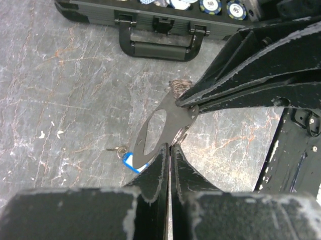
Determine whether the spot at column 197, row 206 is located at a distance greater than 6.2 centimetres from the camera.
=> Nope
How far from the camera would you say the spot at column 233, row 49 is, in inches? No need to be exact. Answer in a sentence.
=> The depth of the spot at column 233, row 49 is 7 inches.
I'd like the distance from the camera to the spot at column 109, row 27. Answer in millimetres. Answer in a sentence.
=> The distance between the lens and the spot at column 109, row 27 is 384 millimetres.
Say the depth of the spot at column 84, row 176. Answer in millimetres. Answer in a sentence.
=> Relative to the camera, the spot at column 84, row 176 sits at a depth of 332 millimetres.
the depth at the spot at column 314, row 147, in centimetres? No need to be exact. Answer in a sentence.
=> The spot at column 314, row 147 sits 40 centimetres from the camera.
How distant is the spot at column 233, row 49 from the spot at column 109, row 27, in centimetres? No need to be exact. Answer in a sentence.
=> Taking depth into account, the spot at column 109, row 27 and the spot at column 233, row 49 are 28 centimetres apart.
